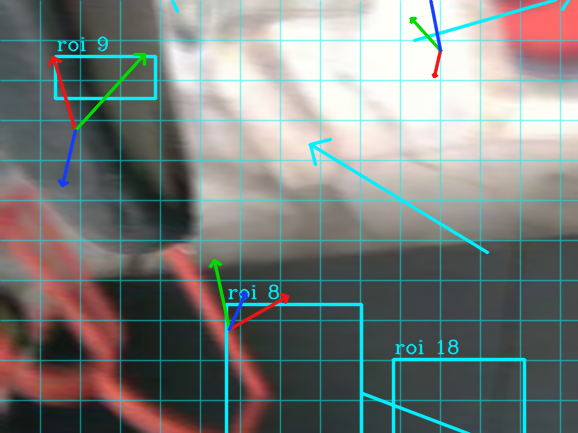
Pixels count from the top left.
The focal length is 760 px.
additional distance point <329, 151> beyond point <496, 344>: 28 centimetres.
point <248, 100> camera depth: 114 centimetres.
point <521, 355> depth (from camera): 85 centimetres.
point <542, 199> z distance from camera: 109 centimetres.
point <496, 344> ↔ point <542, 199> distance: 30 centimetres.
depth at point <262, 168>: 123 centimetres.
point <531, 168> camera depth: 106 centimetres.
